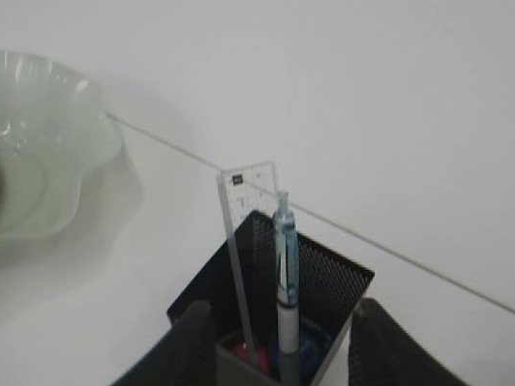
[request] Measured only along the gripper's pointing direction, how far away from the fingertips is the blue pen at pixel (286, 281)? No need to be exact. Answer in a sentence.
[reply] Looking down the gripper's axis, the fingertips are behind the blue pen at pixel (286, 281) by 4 in.
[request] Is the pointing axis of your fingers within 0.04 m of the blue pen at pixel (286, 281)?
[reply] No.
